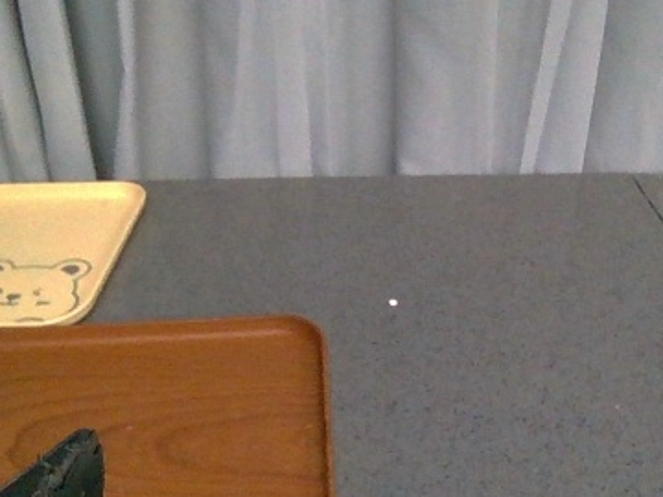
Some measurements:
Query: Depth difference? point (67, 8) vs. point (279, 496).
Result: By about 28.1cm.
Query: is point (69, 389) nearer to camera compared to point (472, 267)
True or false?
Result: true
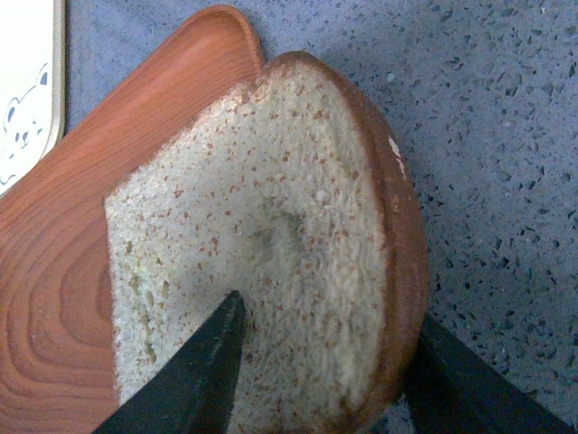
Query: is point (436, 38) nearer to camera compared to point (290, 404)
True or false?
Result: false
